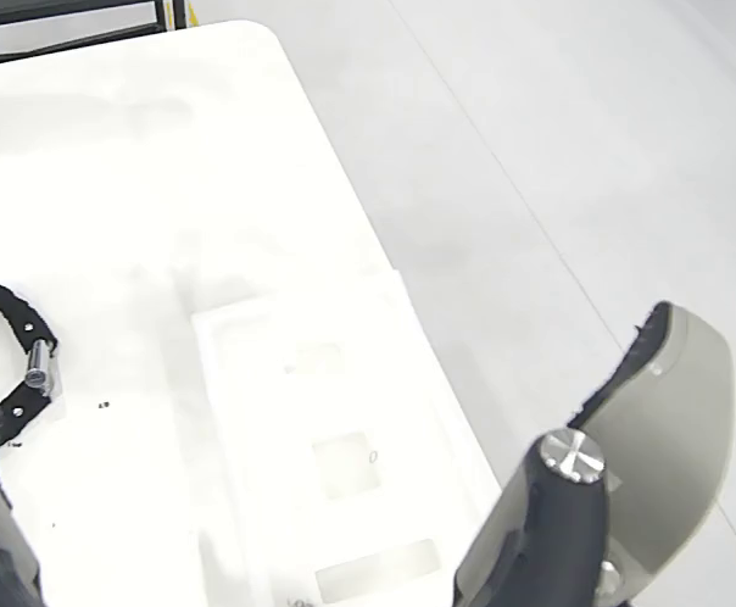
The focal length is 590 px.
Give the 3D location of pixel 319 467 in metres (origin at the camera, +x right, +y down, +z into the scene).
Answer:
(-0.042, 0.136, 0.483)

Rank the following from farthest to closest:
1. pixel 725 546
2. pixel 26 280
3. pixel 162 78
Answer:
1. pixel 725 546
2. pixel 162 78
3. pixel 26 280

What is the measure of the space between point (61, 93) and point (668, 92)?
1.73 meters

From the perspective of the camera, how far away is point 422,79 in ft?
5.32

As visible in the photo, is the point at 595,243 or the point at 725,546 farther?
the point at 595,243

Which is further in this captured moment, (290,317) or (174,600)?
(290,317)

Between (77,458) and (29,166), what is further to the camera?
(29,166)

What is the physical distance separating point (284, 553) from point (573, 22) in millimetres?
1910

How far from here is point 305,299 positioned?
1.787ft

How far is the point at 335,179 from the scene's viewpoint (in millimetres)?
653

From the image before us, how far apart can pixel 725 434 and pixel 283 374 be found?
1.443ft

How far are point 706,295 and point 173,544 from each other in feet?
4.59

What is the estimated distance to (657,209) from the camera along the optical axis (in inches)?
61.47

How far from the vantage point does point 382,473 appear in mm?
493

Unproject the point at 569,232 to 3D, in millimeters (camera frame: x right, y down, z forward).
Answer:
(479, -173, 1471)

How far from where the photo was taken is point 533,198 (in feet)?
4.92

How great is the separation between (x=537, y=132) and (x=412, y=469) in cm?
132.7

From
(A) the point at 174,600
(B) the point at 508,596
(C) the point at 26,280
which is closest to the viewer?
(B) the point at 508,596

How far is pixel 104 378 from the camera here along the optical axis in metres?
0.51

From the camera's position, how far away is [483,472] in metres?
0.50

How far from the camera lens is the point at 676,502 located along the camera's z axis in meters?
0.09

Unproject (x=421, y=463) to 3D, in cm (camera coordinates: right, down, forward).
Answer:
(4.1, 13.5, 50.1)

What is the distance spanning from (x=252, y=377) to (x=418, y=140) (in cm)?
114.6
